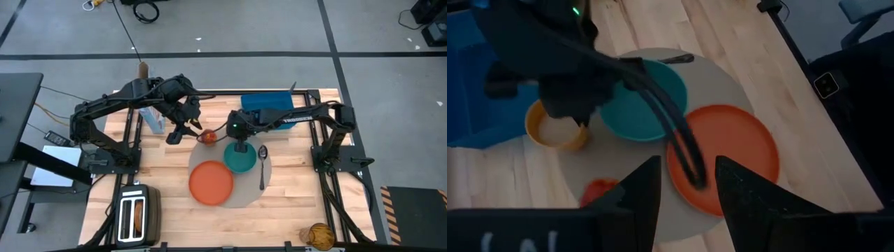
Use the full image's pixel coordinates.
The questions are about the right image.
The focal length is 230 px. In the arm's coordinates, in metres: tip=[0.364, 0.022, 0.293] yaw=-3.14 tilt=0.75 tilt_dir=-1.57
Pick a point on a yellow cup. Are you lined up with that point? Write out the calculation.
Yellow cup: pixel (553, 132)
Where the gripper would land if lowered vertically: (678, 207)
Error right in the image ~ -0.203 m
Error up in the image ~ 0.108 m
Image right, in the arm's axes = (cos(yaw), sin(yaw)) = (cos(-3.14), sin(-3.14)) = (-1.000, -0.002)
Image up, in the arm's axes = (-sin(yaw), cos(yaw)) = (0.002, -1.000)
Move = error right * image right + error up * image up = -0.203 * (-1.000, -0.002) + 0.108 * (0.002, -1.000) = (0.203, -0.108) m
Target = tip + move = (0.364, 0.022) + (0.203, -0.108) = (0.567, -0.086) m
Distance to move = sqrt(0.203**2 + (-0.108)**2) = 0.230 m
Lined up (within 0.02 m)? 0.230 >= 0.02, so no
